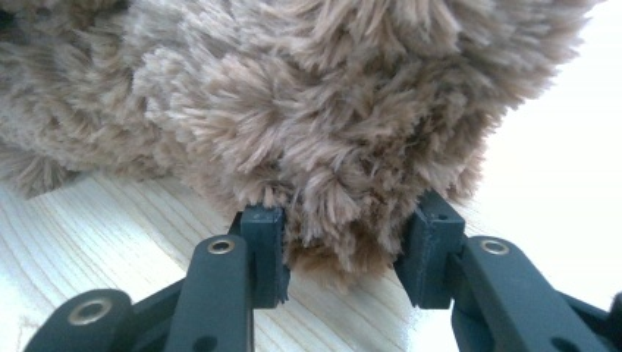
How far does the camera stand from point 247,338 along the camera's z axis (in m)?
0.05

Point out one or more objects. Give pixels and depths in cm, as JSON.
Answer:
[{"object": "shaggy brown plush toy", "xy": [294, 94], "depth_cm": 7.4}]

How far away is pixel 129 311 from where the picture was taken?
55 mm

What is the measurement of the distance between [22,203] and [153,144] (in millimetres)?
119

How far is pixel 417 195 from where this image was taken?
0.259 feet

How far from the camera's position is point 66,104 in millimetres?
127

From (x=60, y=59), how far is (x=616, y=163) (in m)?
0.23

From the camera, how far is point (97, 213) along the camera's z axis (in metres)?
0.17

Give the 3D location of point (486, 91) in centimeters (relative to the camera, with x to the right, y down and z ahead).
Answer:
(3.8, -1.8, 6.8)

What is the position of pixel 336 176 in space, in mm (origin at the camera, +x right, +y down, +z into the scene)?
(6, 0, 76)

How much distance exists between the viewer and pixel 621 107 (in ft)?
0.55

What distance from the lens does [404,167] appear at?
7.7 centimetres

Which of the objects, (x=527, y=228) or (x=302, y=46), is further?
(x=527, y=228)

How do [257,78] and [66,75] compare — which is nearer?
[257,78]

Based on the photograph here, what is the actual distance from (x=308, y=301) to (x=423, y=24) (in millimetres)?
101

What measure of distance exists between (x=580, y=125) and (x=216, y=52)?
18.2cm

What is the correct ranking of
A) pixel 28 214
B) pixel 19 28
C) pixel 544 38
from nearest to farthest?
pixel 544 38 < pixel 19 28 < pixel 28 214

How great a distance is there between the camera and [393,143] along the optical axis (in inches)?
2.90
